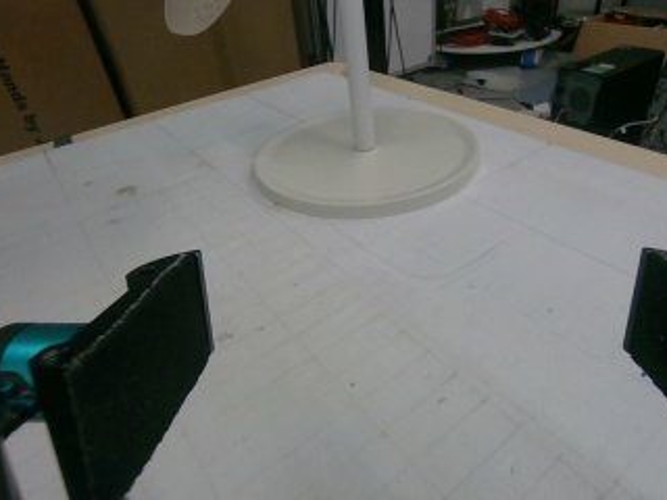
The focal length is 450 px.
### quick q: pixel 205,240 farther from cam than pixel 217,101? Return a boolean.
false

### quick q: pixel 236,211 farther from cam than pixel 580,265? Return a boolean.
true

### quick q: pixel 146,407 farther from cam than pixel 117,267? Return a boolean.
false

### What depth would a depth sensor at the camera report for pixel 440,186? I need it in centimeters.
35.2 cm

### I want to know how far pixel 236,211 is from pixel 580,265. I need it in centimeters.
26.3 cm

